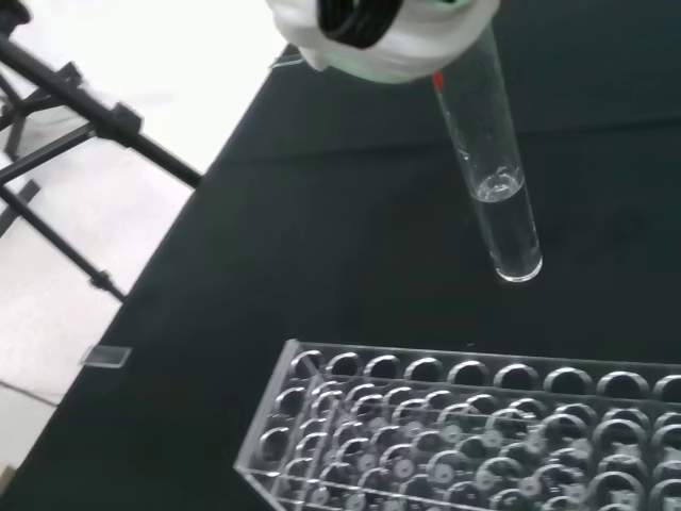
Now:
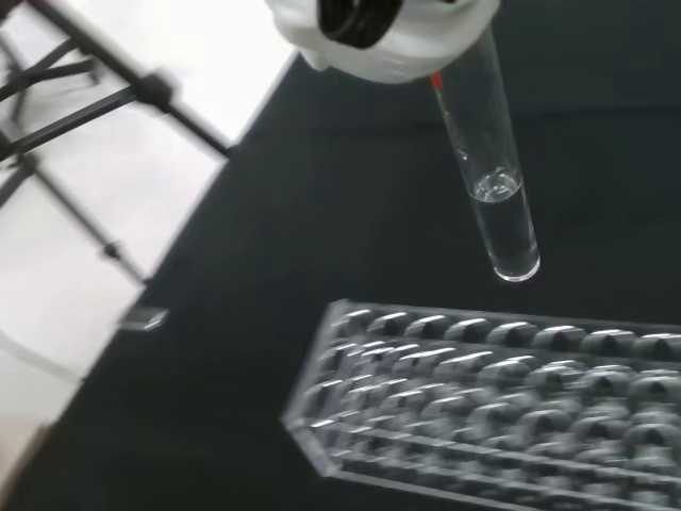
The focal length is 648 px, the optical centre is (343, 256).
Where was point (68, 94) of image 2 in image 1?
[62, 122]
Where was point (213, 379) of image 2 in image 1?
[170, 423]
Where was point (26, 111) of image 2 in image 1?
[21, 141]
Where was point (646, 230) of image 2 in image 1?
[610, 259]
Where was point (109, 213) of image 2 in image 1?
[103, 240]
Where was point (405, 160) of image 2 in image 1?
[372, 189]
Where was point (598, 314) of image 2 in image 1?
[560, 349]
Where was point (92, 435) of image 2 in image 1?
[47, 484]
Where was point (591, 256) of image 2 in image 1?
[553, 287]
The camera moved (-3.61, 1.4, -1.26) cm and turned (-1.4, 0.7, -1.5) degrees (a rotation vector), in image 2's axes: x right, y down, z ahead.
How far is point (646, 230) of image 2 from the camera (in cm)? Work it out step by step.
In image 1: (610, 259)
Lens distortion: small
With the camera's turn undone = (610, 259) rotated by (1.4, -0.7, 1.5) degrees = (601, 250)
Shift in x = 601 - 646 = -45 px
Pixels from centre = 601 - 343 = 258 px
Depth = (focal length * move right - pixels from centre * move ahead) / shift = (648 * (-3.61) - 258 * (-1.26)) / (-45) = (-2339.28 - (-325.08)) / (-45) = -2014.2 / (-45) = 44.8 cm
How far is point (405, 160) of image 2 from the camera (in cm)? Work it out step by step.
In image 1: (372, 189)
Lens distortion: small
With the camera's turn undone = (372, 189) rotated by (1.4, -0.7, 1.5) degrees = (366, 174)
Shift in x = 366 - 405 = -39 px
Pixels from centre = 366 - 343 = 23 px
Depth = (focal length * move right - pixels from centre * move ahead) / shift = (648 * (-3.61) - 23 * (-1.26)) / (-39) = (-2339.28 - (-28.98)) / (-39) = -2310.3 / (-39) = 59.2 cm
